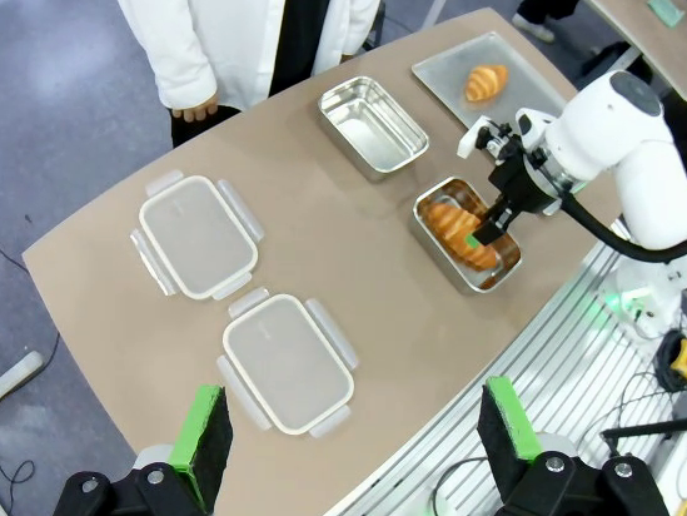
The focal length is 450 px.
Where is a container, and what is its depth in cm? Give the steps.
Position in the image: (382, 140)
Edges: (336, 87), (404, 166)
Size in the image = sqrt((404 - 336)**2 + (166 - 87)**2) = 104 px
True size ~ 18.5 cm
Distance = focal length * true size / size in the image = 450 * 18.5 / 104 = 80.0 cm
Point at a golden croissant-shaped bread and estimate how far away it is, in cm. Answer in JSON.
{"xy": [487, 79], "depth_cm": 85.8}
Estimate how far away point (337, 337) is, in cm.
66.5
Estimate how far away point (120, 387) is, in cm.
57.4
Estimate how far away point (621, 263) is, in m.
1.01
